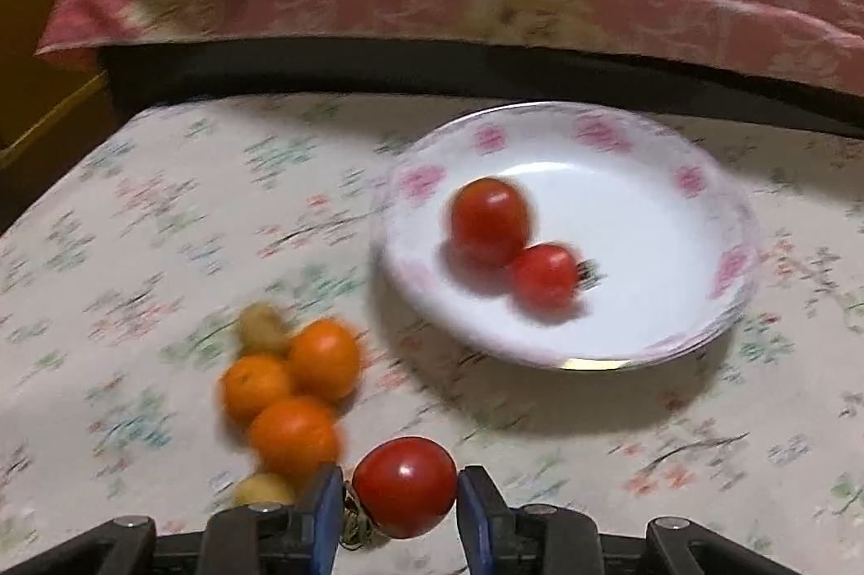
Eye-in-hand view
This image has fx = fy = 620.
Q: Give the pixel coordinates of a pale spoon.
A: can't see any pale spoon
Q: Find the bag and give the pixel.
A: not found
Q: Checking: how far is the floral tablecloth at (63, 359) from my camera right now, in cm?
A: 28.3 centimetres
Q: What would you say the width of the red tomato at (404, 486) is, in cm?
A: 2.5 centimetres
